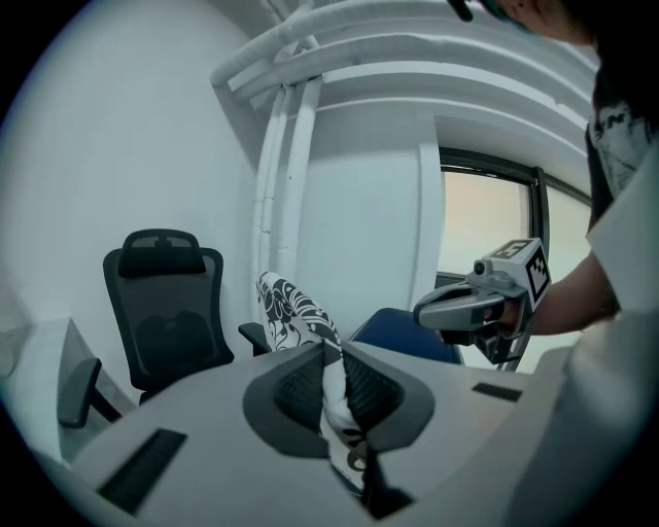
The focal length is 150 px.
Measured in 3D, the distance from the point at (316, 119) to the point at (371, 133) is 39 cm.
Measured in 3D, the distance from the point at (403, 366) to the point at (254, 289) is 78 cm.
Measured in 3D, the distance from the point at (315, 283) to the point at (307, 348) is 78 cm.
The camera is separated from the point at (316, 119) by 78 cm.
